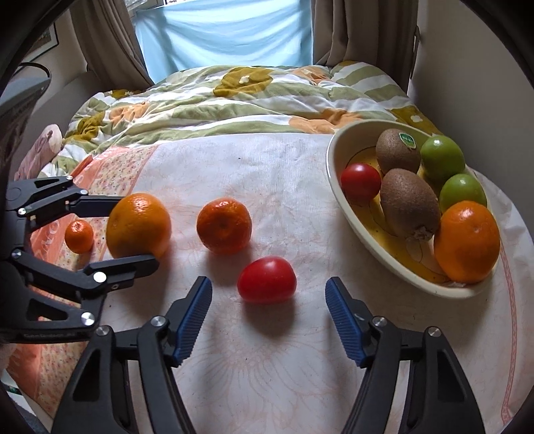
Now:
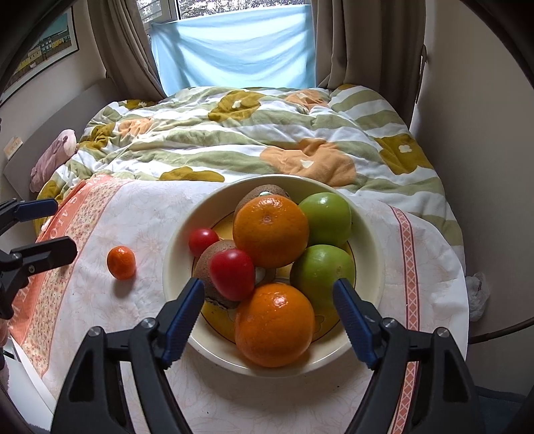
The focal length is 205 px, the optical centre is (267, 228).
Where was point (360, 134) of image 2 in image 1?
[377, 105]
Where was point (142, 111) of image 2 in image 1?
[131, 98]
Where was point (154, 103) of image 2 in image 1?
[142, 91]
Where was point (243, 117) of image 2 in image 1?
[256, 91]
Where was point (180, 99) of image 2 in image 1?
[173, 82]
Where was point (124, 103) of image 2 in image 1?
[110, 94]
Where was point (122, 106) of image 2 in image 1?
[109, 96]
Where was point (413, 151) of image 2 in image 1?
[424, 121]
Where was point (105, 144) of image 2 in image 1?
[95, 134]
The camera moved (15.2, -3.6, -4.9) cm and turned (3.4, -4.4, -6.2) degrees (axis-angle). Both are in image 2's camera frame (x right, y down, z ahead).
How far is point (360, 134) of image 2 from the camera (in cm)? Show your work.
Same point in image 1: (377, 105)
Lens distortion: too large to triangulate
Depth by eye ≈ 57.3 cm
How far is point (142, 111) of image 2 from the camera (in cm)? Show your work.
Same point in image 1: (131, 98)
Lens distortion: too large to triangulate
Depth by eye ≈ 93.8 cm
